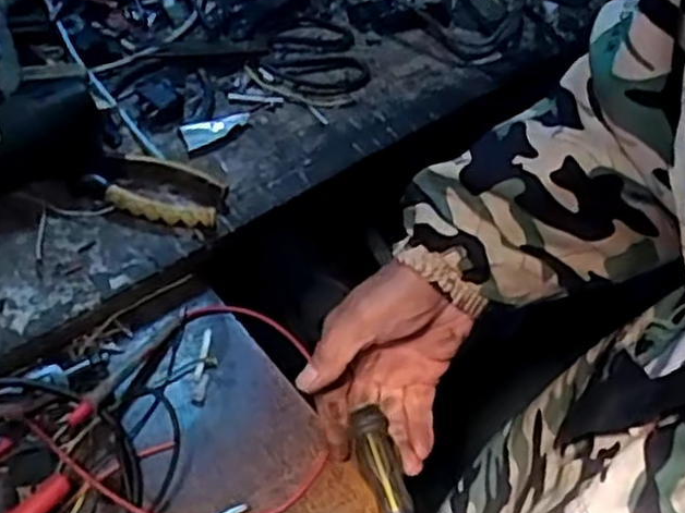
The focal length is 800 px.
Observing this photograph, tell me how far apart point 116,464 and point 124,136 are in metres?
0.266

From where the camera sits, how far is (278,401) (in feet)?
1.809

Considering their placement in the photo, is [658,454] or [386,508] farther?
[386,508]

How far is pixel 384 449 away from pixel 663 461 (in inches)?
6.63

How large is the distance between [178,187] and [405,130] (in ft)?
0.665

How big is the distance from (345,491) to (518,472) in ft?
0.516

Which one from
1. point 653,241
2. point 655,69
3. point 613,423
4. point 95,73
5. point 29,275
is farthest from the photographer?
point 95,73

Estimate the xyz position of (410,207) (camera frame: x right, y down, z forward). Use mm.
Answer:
(43, -31, 501)

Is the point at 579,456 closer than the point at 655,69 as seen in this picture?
No

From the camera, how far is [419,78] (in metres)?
0.743

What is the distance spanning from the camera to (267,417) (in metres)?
0.544

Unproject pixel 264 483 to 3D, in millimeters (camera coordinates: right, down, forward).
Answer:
(-50, 146, 516)

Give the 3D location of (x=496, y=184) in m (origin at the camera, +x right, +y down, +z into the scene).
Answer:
(0.092, -0.043, 0.474)

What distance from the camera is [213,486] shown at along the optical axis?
1.672ft

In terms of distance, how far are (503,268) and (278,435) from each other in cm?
19.0

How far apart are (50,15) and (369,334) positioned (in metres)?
0.424

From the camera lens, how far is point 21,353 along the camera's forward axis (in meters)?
0.532

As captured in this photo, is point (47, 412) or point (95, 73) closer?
point (47, 412)

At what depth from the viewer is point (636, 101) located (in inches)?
16.14

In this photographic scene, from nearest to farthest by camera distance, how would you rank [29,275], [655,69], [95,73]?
[655,69] → [29,275] → [95,73]

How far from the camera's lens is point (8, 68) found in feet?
1.885

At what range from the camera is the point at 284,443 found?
21.03 inches

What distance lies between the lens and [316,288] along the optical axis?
1316 millimetres
